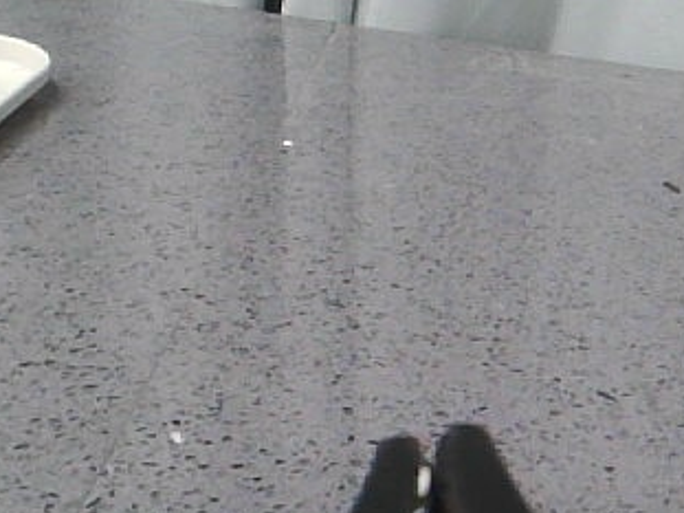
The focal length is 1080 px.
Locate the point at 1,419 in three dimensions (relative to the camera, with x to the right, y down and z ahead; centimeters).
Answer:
(-7.8, 3.7, 26.0)

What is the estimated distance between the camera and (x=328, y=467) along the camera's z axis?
255 millimetres

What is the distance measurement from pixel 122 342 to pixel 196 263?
50mm

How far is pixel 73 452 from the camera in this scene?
0.826 feet

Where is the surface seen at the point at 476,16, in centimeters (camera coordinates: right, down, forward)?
(7.7, -13.7, 61.2)

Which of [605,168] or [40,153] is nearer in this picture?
[40,153]

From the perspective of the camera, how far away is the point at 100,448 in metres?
0.254

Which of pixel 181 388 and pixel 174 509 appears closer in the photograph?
pixel 174 509

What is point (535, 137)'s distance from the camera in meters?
0.474

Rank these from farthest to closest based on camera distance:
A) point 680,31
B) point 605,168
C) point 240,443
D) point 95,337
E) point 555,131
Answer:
point 680,31
point 555,131
point 605,168
point 95,337
point 240,443

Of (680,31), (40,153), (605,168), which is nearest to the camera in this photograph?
(40,153)

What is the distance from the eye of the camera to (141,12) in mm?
582

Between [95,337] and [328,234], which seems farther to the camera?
[328,234]

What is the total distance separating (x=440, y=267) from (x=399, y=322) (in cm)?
4.1

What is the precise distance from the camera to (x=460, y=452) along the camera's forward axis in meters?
0.107

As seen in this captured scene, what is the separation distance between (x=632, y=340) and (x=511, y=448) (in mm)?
73

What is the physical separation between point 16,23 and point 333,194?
0.231m

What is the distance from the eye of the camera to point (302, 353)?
297mm

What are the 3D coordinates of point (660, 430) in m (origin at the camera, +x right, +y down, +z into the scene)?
(0.084, 0.046, 0.281)

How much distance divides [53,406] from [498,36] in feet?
1.379

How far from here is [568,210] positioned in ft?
1.327

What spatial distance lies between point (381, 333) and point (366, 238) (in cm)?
6.1

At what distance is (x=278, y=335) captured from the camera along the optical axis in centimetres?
30.4
